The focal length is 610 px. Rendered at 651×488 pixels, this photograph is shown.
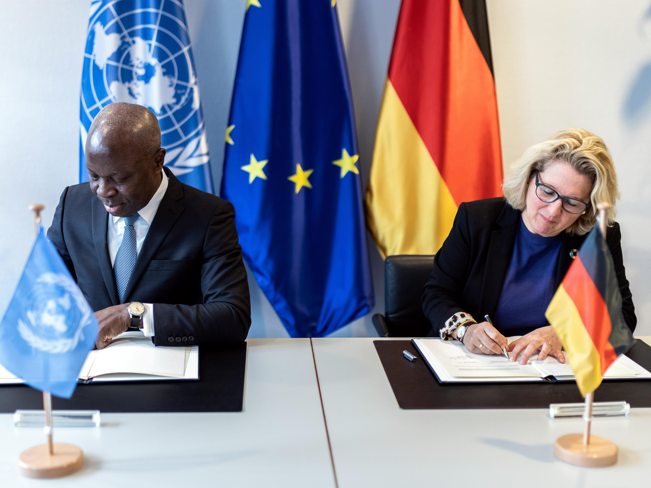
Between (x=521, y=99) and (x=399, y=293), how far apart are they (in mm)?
1346

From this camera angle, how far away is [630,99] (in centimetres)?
313

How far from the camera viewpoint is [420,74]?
285 centimetres

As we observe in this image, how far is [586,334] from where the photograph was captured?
1.18 meters

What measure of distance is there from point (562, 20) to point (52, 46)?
2442 mm

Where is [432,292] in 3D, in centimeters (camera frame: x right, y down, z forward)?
(36, 17, 210)

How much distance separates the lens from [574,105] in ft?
10.2

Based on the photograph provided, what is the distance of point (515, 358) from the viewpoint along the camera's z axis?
5.42 ft

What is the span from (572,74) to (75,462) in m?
2.88

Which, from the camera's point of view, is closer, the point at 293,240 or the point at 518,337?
the point at 518,337

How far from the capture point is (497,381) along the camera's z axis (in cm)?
153

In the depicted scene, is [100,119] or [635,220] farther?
[635,220]

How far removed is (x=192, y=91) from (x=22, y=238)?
115 cm

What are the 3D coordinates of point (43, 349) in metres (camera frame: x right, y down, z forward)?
(-0.52, 0.19, 1.12)

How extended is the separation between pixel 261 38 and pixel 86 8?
0.84 m

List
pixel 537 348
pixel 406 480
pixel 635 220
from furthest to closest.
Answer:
pixel 635 220 > pixel 537 348 > pixel 406 480

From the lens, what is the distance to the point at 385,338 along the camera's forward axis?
1820 millimetres

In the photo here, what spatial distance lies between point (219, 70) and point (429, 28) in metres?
1.00

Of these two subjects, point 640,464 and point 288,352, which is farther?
point 288,352

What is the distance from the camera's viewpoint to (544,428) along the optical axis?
1.32 meters

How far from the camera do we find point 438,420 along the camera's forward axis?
1336 mm

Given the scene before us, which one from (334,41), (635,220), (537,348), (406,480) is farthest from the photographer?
(635,220)

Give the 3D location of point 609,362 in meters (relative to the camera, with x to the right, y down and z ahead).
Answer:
(0.56, 0.23, 1.22)
